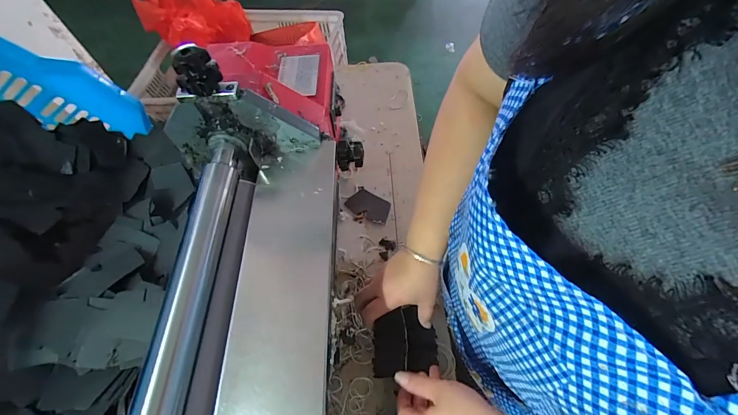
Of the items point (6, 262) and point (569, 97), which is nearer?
point (569, 97)

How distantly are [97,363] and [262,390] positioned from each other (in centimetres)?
23.1

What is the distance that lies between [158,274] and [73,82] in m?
0.288

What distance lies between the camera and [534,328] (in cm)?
18.5

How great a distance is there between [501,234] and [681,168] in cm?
7.9

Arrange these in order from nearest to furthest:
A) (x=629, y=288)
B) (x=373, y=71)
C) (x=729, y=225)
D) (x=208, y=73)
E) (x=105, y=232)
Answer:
(x=729, y=225), (x=629, y=288), (x=208, y=73), (x=105, y=232), (x=373, y=71)

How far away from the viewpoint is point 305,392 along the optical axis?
0.527 meters

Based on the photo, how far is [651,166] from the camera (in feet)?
0.498

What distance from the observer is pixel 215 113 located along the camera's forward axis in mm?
402

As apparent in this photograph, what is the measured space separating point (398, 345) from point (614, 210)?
0.344 meters

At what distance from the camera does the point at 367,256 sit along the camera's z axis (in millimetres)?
571

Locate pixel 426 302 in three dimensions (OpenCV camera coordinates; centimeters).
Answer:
(7.3, 12.0, 42.2)

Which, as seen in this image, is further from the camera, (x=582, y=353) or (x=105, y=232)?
(x=105, y=232)

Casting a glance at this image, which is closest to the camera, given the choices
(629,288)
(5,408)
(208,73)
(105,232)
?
(629,288)

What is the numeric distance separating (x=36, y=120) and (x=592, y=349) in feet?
2.307

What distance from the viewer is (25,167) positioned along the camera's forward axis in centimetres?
50.2

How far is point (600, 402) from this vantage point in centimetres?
15.9

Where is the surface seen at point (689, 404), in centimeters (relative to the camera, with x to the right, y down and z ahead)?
(12.7, 7.8, 13.2)

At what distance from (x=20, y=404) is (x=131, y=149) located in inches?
14.36

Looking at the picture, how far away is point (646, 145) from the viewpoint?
0.154 metres

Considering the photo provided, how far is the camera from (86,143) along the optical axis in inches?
20.48

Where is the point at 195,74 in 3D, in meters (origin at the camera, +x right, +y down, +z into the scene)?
(-0.180, -0.139, 0.347)

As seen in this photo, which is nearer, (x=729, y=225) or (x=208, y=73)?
(x=729, y=225)
